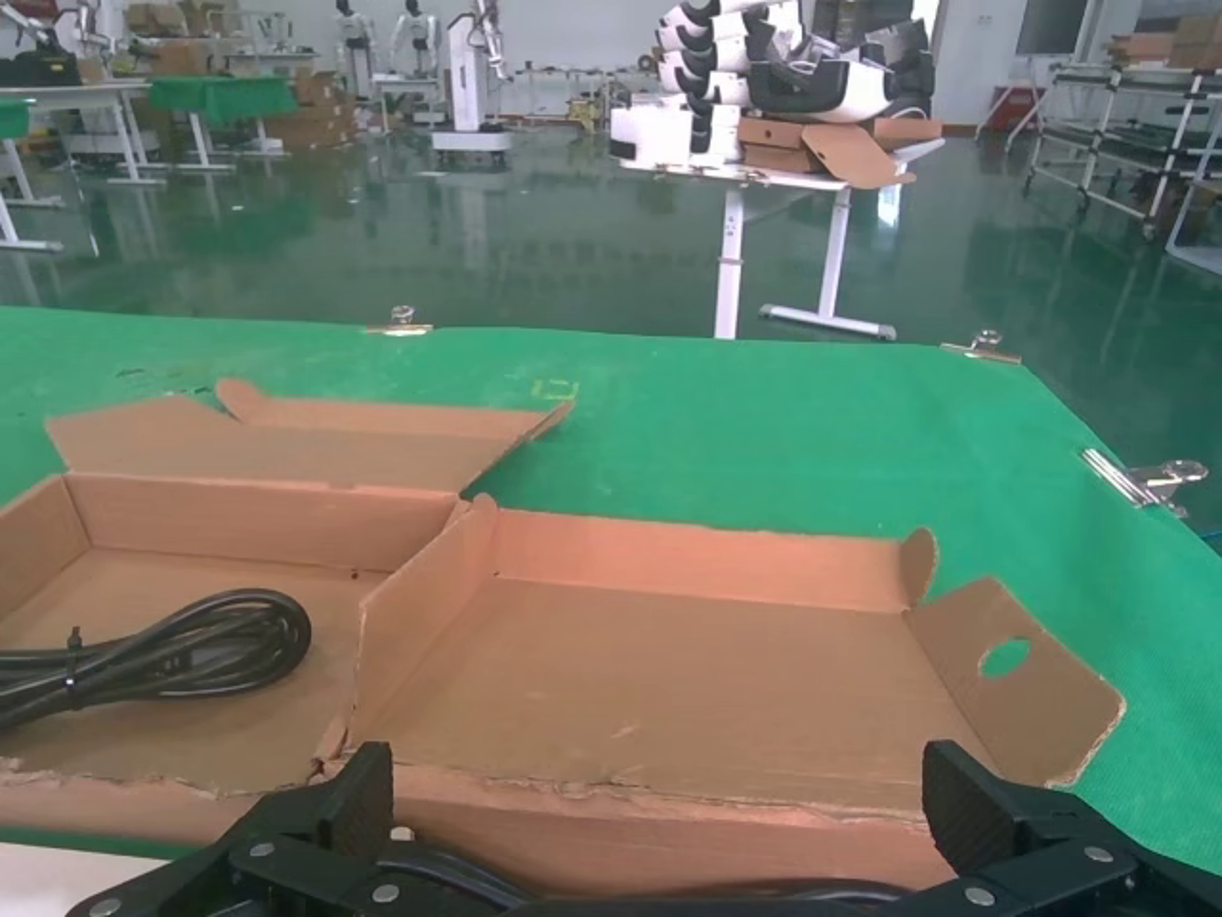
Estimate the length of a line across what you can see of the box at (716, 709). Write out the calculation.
Real span ≈ 25.6 cm
Edge pixels: (358, 682), (1101, 740)
Apparent span = √((1101 - 358)² + (740 - 682)²) = 745 px
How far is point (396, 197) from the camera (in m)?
4.319
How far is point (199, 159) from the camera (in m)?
4.911
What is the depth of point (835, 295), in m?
2.670
